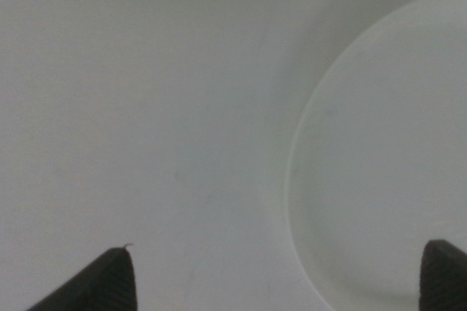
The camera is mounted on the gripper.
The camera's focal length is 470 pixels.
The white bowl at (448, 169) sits 17 centimetres from the gripper's fingertips.
